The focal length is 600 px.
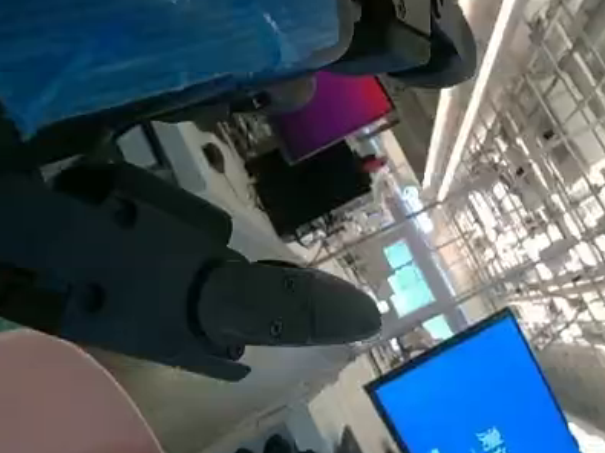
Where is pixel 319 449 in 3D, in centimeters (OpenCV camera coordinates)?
(3.0, 38.3, 103.5)

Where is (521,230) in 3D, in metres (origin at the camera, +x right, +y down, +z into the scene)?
(2.114, 0.037, 5.641)

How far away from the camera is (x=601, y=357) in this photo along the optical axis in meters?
5.516

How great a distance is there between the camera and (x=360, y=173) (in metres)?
1.727

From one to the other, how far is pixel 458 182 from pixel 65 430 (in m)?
5.506

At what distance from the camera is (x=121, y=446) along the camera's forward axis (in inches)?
14.14

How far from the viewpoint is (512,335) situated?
1147 mm

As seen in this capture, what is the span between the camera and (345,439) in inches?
46.67

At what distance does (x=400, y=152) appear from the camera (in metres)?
5.258

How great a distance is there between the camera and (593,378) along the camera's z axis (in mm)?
5503

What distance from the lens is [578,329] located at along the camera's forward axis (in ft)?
18.374

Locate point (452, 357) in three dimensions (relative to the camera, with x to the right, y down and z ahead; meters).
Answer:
(0.293, 0.255, 1.151)

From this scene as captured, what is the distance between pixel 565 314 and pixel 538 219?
953 millimetres

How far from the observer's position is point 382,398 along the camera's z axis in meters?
1.160

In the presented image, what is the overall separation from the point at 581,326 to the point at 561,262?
665 millimetres
